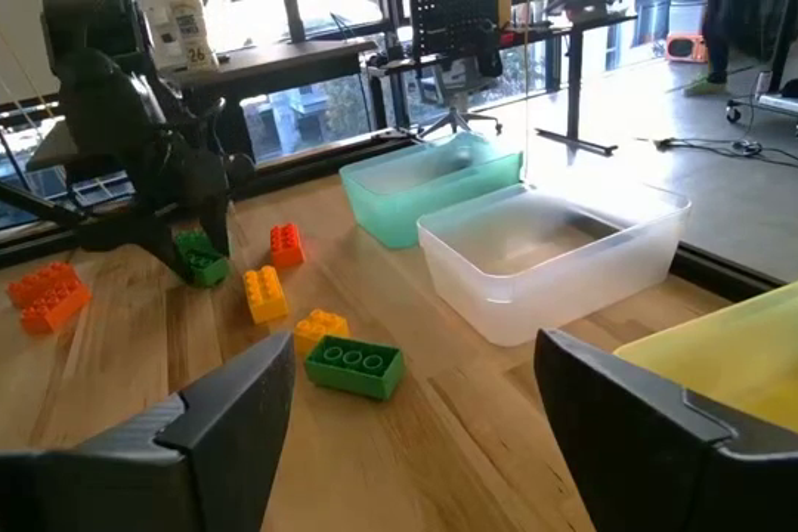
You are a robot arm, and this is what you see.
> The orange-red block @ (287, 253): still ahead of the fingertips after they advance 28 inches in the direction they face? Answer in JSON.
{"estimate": false}
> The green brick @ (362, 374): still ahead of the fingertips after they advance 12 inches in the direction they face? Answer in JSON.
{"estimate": false}
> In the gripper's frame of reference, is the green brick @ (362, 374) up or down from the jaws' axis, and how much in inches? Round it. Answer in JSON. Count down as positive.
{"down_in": 5}
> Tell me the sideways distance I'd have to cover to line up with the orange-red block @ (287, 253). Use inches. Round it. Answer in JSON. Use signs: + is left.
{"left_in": 4}
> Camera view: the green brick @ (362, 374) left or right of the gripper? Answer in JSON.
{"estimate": "left"}
